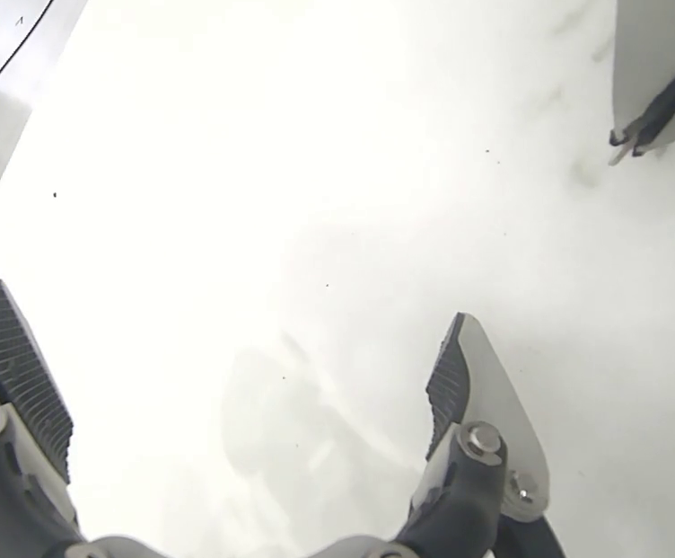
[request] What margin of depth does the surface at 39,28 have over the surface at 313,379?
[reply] 190.3 centimetres
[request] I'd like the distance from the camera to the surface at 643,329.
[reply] 13.1 centimetres
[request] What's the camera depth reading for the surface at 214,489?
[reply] 17.1 centimetres
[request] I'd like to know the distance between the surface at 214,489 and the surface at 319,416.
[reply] 5.8 centimetres
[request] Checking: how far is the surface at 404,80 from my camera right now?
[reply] 17.8 centimetres
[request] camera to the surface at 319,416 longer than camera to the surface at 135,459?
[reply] no
